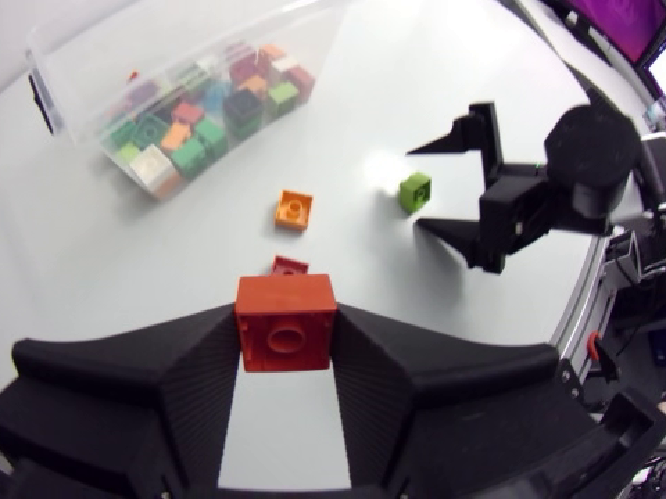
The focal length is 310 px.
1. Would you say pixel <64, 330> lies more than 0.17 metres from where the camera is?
Yes.
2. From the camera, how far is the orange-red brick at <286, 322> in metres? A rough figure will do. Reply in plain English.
That's 0.10 metres.
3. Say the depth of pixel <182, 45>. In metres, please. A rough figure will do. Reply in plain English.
Roughly 0.29 metres from the viewpoint.
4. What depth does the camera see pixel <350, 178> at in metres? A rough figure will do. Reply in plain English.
Estimated at 0.34 metres.
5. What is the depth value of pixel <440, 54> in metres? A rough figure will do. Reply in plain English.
That's 0.45 metres.
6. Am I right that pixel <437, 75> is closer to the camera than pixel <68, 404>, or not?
No.
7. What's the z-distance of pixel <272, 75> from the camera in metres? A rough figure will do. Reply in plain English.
0.24 metres, roughly.
